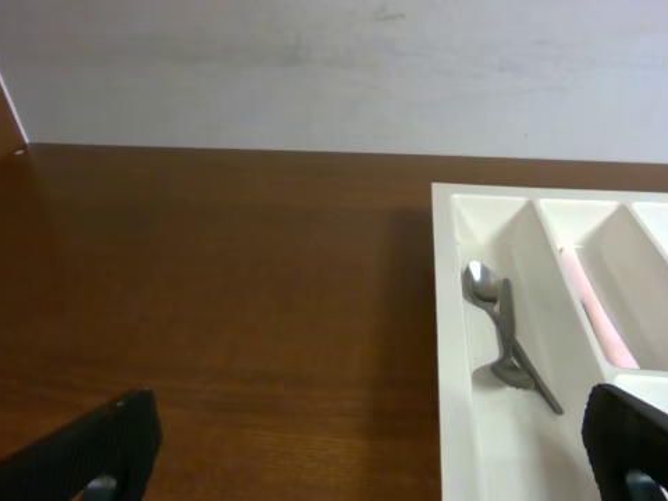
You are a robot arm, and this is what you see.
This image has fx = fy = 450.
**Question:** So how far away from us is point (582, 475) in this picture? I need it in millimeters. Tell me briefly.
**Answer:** The range from the camera to point (582, 475) is 240 millimeters.

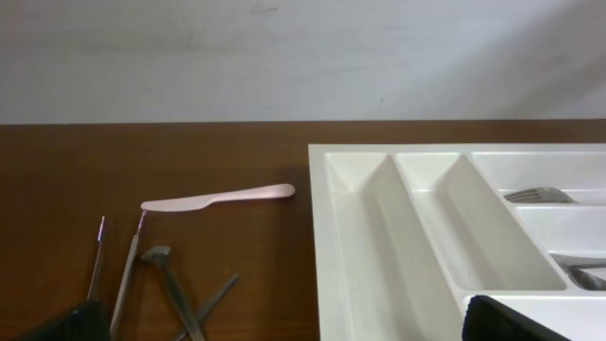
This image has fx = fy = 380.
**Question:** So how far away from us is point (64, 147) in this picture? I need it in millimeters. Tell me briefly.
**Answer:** The range from the camera to point (64, 147) is 553 millimeters.

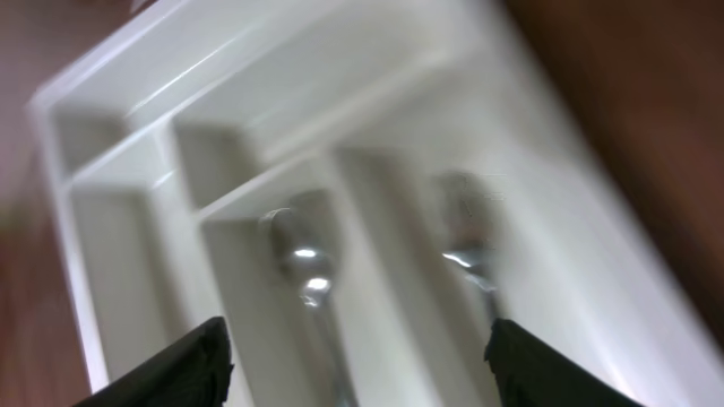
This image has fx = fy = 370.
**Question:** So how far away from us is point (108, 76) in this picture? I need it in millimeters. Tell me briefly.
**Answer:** The range from the camera to point (108, 76) is 311 millimeters.

